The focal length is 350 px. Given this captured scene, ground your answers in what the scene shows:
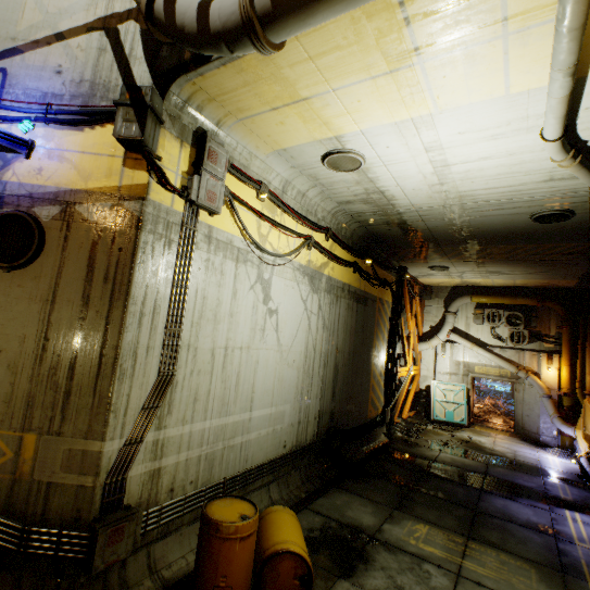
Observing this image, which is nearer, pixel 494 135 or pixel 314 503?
pixel 494 135

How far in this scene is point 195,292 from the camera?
5.65 m

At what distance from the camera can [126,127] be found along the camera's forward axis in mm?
4536

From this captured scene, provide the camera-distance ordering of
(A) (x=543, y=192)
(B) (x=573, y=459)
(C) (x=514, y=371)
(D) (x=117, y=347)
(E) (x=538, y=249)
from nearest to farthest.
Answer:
(D) (x=117, y=347) < (A) (x=543, y=192) < (E) (x=538, y=249) < (B) (x=573, y=459) < (C) (x=514, y=371)

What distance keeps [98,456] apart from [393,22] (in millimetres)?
6235

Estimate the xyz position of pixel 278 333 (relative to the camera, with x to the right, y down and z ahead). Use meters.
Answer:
(-0.37, 0.83, 7.74)

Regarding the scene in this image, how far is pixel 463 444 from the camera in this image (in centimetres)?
1437

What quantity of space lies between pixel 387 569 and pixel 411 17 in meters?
7.87

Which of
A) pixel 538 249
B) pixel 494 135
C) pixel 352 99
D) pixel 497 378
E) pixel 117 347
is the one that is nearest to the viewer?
pixel 117 347

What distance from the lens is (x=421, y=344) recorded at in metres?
19.0

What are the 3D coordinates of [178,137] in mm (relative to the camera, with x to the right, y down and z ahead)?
(-1797, -2434, 5233)

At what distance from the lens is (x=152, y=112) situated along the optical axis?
184 inches

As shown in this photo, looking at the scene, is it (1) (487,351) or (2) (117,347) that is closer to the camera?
(2) (117,347)

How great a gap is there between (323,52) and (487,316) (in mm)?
17082

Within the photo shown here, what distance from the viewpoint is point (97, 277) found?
4674 millimetres

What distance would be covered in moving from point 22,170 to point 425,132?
6.10 meters

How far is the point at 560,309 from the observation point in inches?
641

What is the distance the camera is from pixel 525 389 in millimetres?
17106

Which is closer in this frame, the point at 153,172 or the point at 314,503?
the point at 153,172

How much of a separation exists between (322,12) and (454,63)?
2057 mm

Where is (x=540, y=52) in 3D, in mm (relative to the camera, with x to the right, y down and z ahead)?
(2773, -2747, 3938)

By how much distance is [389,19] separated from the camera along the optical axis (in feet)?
12.1

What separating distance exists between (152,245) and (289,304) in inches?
149
